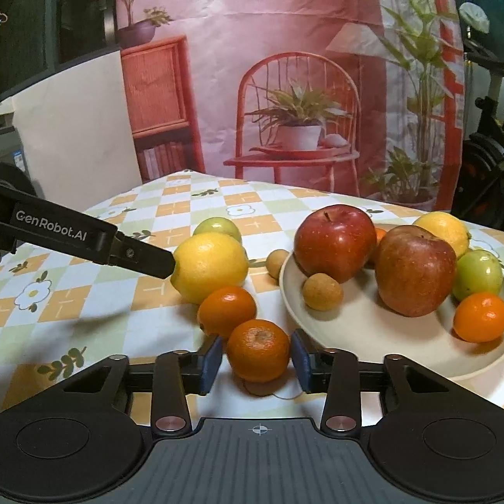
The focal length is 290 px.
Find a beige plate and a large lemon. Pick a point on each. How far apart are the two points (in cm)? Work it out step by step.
Beige plate: at (363, 328), depth: about 19.0 cm
Large lemon: at (210, 261), depth: about 20.5 cm
Offset in the image plane: about 11.7 cm
Depth offset = 20.5 - 19.0 = 1.5 cm
Total distance = sqrt(offset in the image plane^2 + depth offset^2) = sqrt(11.7^2 + 1.5^2) = 11.8 cm
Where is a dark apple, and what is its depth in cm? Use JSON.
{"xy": [415, 263], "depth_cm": 16.0}
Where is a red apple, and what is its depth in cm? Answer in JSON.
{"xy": [335, 240], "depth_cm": 20.0}
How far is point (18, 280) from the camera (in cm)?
29.1
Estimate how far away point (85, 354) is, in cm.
18.9
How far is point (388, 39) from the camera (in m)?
0.67
